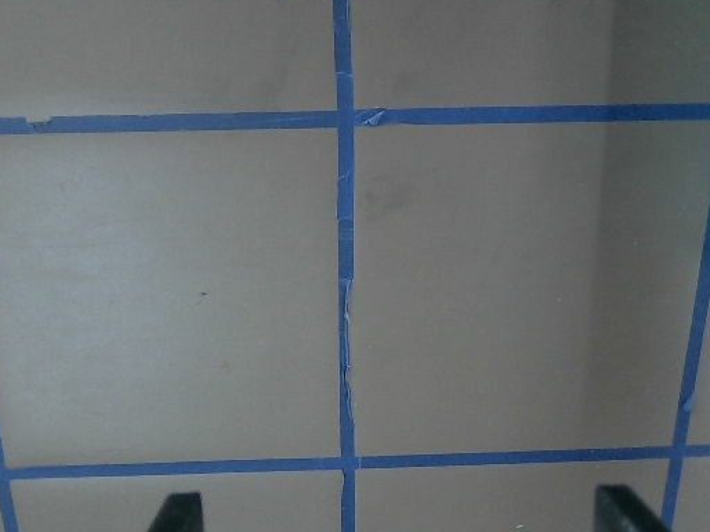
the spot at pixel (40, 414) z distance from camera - 0.441 metres.
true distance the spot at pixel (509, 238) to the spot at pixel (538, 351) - 0.084 metres.
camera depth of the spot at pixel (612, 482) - 0.476 metres.
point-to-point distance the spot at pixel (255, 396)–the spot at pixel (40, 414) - 0.149 metres.
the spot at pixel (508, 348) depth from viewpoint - 0.440 metres.
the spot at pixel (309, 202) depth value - 0.405 metres.
